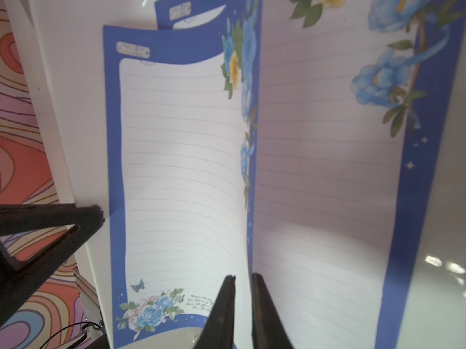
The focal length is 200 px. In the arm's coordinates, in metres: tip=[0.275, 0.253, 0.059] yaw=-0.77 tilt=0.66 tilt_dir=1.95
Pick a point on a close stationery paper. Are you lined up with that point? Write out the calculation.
Close stationery paper: at (333, 141)
Spot straight below the gripper: (286, 241)
Error right in the image ~ 0.024 m
Error up in the image ~ 0.064 m
Image right, in the arm's axes = (cos(yaw), sin(yaw)) = (cos(-0.77), sin(-0.77)) = (0.718, -0.696)
Image up, in the arm's axes = (-sin(yaw), cos(yaw)) = (0.696, 0.718)
Move = error right * image right + error up * image up = 0.024 * (0.718, -0.696) + 0.064 * (0.696, 0.718) = (0.062, 0.029) m
Goal = tip + move = (0.275, 0.253) + (0.062, 0.029) = (0.337, 0.282) m
Distance to move = sqrt(0.062**2 + 0.029**2) = 0.068 m
Lined up (within 0.02 m)? 0.068 >= 0.02, so no
